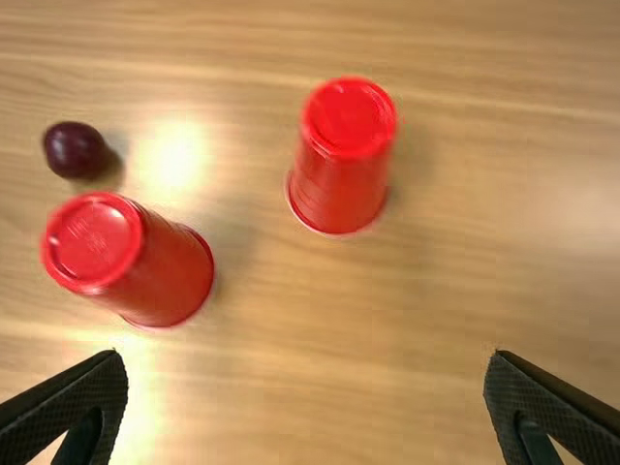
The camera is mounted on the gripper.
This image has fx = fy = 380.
[request] Ignore everything else; how wide is the cup located at (110, 251), in centimetres? A rough figure will do.
[reply] 6 centimeters.
[request] please estimate depth for the cup located at (110, 251)
[centimetres] A rough figure will do.
[reply] 22 centimeters.
